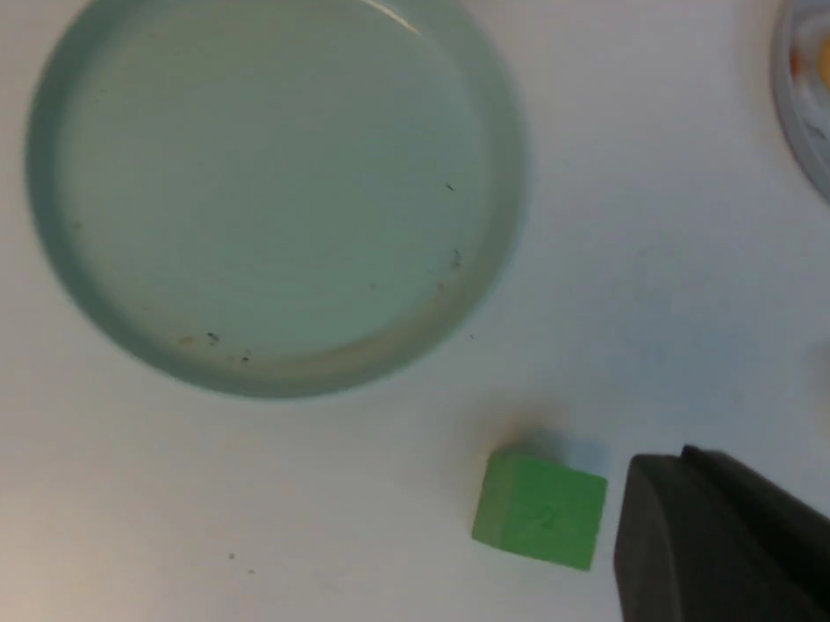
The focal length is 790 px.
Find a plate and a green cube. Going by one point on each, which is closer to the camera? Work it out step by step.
Plate: at (278, 142), depth ~ 31.0 cm
Green cube: at (543, 497), depth ~ 27.2 cm
Compare the depths: 27.2 < 31.0
Answer: green cube
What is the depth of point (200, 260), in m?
0.29
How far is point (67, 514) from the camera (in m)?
0.28
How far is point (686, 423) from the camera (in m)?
0.33
